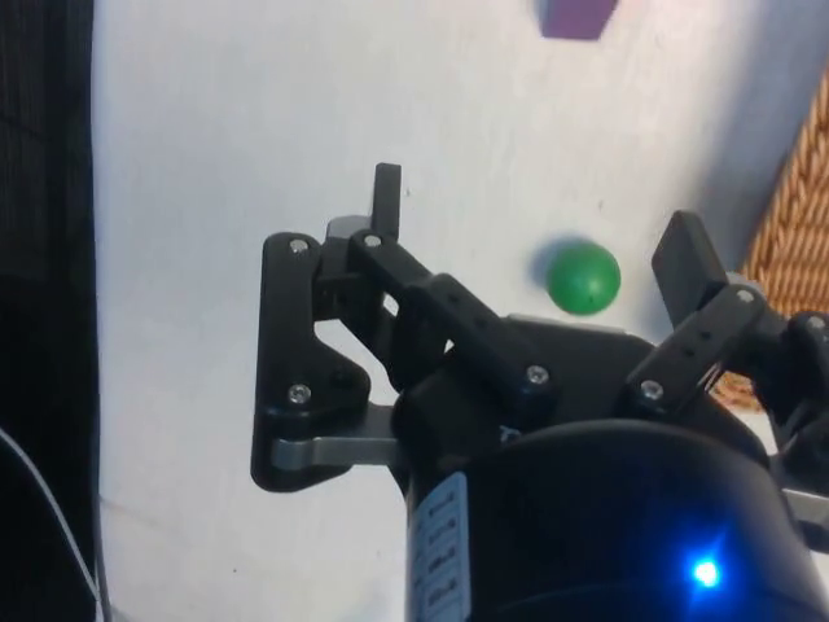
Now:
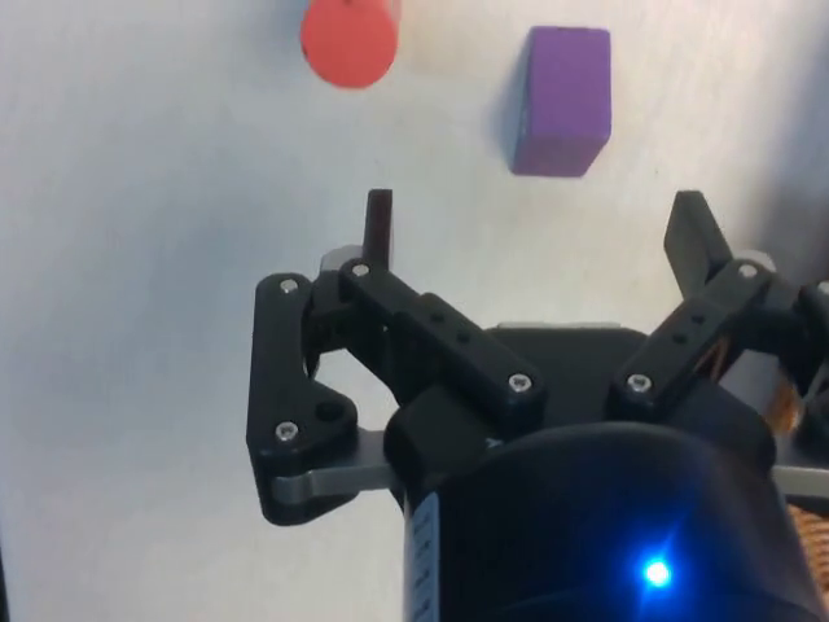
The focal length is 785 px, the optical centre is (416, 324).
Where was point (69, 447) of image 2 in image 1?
[168, 275]
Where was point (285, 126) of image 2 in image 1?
out of view
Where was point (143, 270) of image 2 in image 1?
[243, 115]
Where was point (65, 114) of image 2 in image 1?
out of view
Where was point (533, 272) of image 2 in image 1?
[555, 129]
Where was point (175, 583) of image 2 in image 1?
[243, 407]
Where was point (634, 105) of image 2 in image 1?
out of view
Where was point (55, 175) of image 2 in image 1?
[182, 30]
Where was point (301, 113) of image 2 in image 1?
out of view
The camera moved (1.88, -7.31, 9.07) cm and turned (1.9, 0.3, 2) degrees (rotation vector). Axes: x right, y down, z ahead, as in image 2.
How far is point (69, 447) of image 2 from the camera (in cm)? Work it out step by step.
Same point in image 1: (168, 275)
Lens distortion: small
Without the rotation = (168, 275) rotated by (-1.9, -0.3, -2) degrees = (163, 310)
Shift in y = 310 - 447 = -137 px
Pixels from centre = 310 - 324 = -14 px
Depth = (focal length * move down - pixels from centre * move ahead) / shift = (785 * (-7.31) - (-14) * 9.07) / (-137) = (-5738.35 - (-126.98)) / (-137) = -5611.37 / (-137) = 41.0 cm
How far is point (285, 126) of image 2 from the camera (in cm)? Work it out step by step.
Same point in image 1: out of view, so can't triangulate
Depth ~ 31.0 cm
